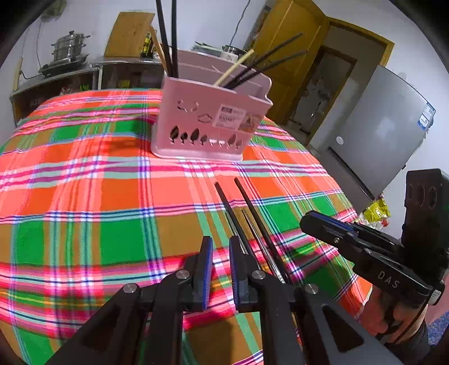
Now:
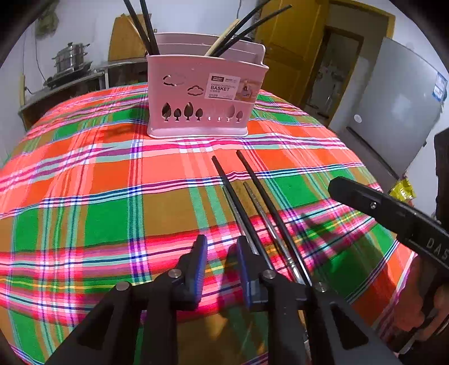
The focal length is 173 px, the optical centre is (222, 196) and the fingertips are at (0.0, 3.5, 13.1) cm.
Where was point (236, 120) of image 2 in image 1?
[235, 147]
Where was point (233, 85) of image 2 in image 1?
[239, 117]
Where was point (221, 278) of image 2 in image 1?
[228, 290]
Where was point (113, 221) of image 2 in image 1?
[129, 241]
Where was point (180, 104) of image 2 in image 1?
[188, 128]
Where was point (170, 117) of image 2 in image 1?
[176, 139]
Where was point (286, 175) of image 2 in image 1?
[275, 202]
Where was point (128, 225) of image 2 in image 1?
[145, 246]
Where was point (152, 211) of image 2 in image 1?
[166, 233]
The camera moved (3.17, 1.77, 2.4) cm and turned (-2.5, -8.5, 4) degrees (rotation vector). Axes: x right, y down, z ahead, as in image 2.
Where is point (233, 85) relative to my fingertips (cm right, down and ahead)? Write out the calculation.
Same point in image 1: (239, 117)
Lens distortion: large, but it mostly cancels out here
Corrected for the turn = (239, 117) rotated by (2.5, 8.5, -4) degrees = (260, 104)
Parallax in x = 260 − 233 = 27 px
Pixels from centre = 260 − 222 = 38 px
Depth = (focal length × move right − pixels from centre × move ahead) / parallax = (173 × 3.17 − 38 × 2.4) / 27 = (548.41 − 91.2) / 27 = 457.21 / 27 = 16.9 cm
Right of the camera ≈ 1.2 cm
Down from the camera ≈ -12.8 cm
Offset = (right, down, depth) − fingertips = (1.2, -12.8, 16.9) − (0.0, 3.5, 13.1) = (1.2, -16.3, 3.8) cm
Between the fingers? no
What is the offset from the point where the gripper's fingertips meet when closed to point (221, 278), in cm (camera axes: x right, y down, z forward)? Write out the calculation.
Same point in image 1: (228, 290)
Lens distortion: large, but it mostly cancels out here
Corrected for the turn = (228, 290) rotated by (2.5, 8.5, -4) degrees = (260, 281)
Parallax in x = 260 − 221 = 39 px
Pixels from centre = 260 − 222 = 38 px
Depth = (focal length × move right − pixels from centre × move ahead) / parallax = (173 × 3.17 − 38 × 2.4) / 39 = (548.41 − 91.2) / 39 = 457.21 / 39 = 11.7 cm
Right of the camera ≈ -0.1 cm
Down from the camera ≈ 6.0 cm
Offset = (right, down, depth) − fingertips = (-0.1, 6.0, 11.7) − (0.0, 3.5, 13.1) = (-0.1, 2.5, -1.4) cm
Between the fingers? no
